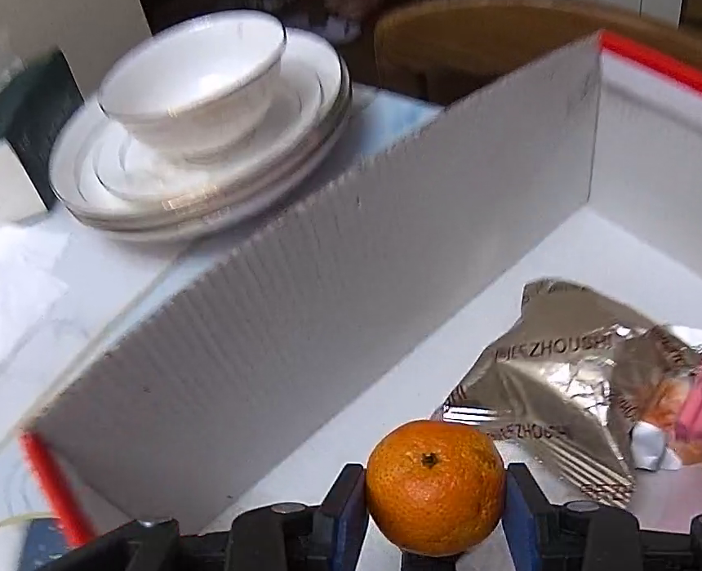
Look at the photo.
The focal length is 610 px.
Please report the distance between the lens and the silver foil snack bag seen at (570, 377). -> 21.0 cm.
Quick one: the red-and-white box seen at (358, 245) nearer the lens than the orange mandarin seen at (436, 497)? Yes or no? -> No.
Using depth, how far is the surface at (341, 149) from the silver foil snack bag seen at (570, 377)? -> 23.9 cm.
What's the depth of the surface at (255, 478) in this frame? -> 24.7 cm.
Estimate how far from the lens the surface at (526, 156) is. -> 25.9 cm.
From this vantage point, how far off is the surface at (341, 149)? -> 39.7 cm.
